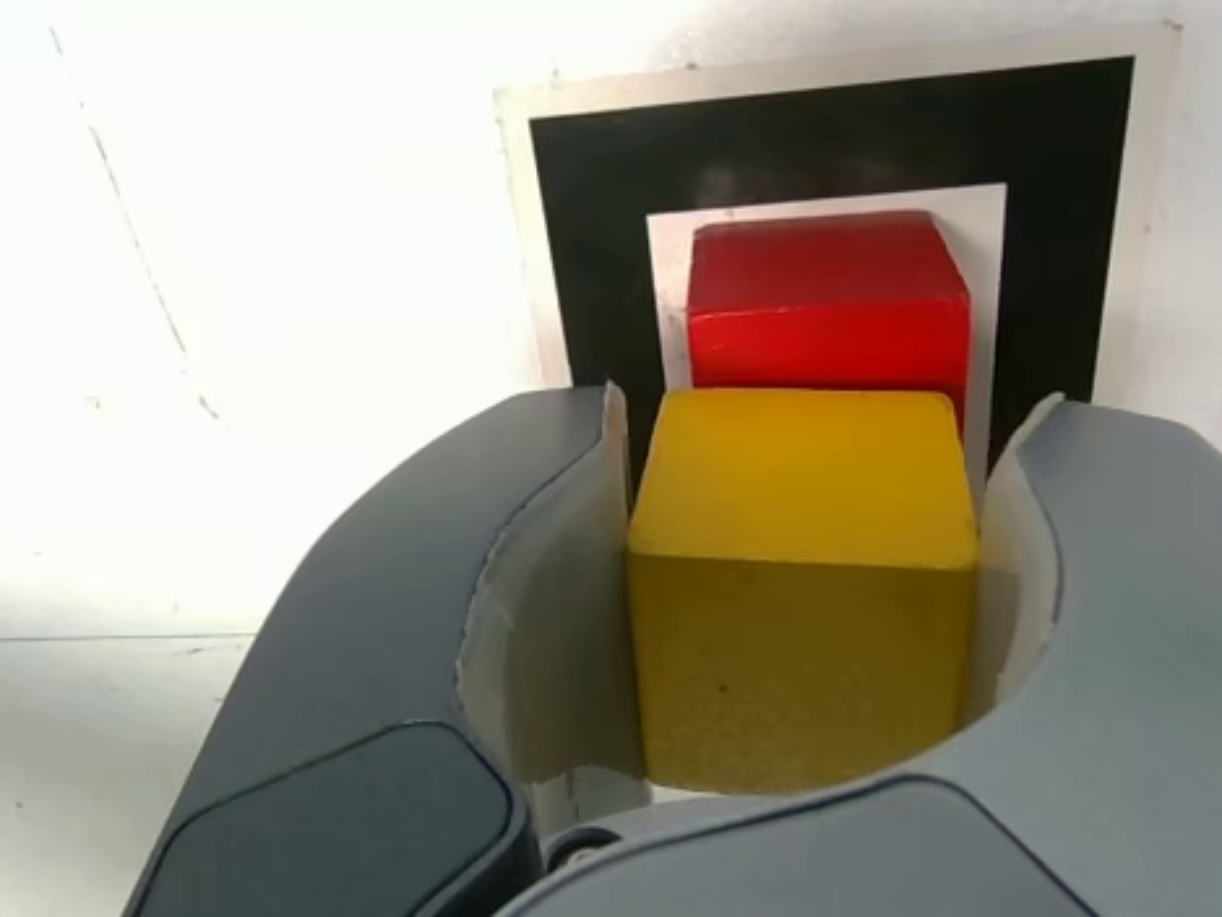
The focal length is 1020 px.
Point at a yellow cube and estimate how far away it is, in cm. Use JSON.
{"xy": [801, 566], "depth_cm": 11.4}
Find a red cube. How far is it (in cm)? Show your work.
Location: (824, 300)
Edges: (691, 291), (969, 316)
Span in pixels = sqrt((969 - 691)^2 + (316 - 291)^2) = 279 px
Physical span: about 4.0 cm
Distance from the camera = focal length * physical span / span in pixels = 1020 * 4.0 / 279 = 14.6 cm
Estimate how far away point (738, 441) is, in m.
0.136
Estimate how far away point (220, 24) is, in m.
0.169
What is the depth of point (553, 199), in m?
0.179
